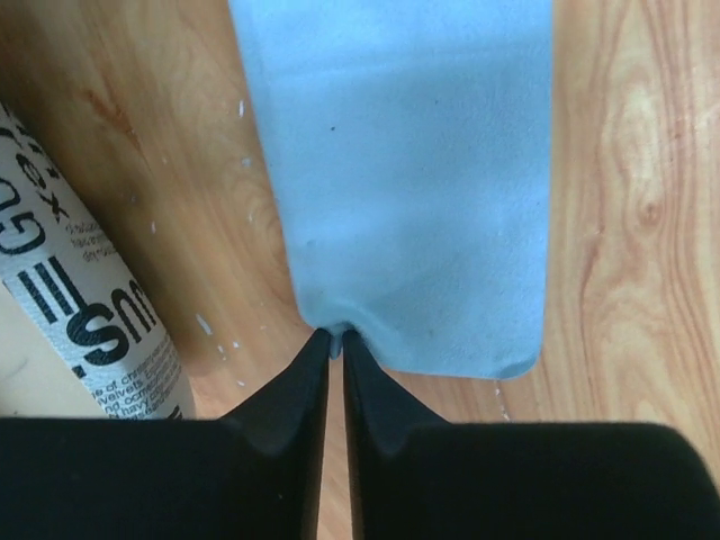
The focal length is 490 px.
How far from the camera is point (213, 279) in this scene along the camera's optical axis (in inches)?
6.22

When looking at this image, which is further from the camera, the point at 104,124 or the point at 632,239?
the point at 104,124

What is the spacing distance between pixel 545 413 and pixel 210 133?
124mm

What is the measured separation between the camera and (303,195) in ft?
0.429

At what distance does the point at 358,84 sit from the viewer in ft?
0.370

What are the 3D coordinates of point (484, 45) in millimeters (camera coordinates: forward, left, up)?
(101, -25, 46)

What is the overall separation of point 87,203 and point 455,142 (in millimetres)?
123

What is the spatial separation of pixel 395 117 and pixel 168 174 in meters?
0.073

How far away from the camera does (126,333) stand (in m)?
0.127

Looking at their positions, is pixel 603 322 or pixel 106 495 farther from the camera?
pixel 603 322

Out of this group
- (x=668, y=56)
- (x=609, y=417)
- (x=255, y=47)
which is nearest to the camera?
(x=668, y=56)

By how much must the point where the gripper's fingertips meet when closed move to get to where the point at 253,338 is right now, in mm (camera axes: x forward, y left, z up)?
(16, 28, -3)

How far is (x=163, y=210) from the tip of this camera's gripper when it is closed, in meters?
0.066

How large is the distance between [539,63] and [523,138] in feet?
0.050

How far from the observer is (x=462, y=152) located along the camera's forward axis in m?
0.113

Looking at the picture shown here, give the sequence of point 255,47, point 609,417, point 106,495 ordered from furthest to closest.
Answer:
point 609,417 > point 255,47 > point 106,495

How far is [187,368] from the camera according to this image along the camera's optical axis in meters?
0.184

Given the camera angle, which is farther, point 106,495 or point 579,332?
point 579,332

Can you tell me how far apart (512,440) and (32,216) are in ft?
0.399

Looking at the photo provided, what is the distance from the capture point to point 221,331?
0.553 ft

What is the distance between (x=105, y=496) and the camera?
0.029 m

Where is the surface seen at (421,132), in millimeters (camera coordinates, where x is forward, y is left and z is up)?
(113, -14, 32)

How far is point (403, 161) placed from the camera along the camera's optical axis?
118 mm

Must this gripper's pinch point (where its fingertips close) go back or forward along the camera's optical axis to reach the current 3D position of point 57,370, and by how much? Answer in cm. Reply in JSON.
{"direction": "forward", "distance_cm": 2.8}

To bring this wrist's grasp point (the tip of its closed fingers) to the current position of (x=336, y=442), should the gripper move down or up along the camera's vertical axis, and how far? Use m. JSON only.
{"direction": "down", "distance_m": 0.043}

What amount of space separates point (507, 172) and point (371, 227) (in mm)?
37

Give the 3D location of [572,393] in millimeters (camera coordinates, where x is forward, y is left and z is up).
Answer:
(136, -58, -34)
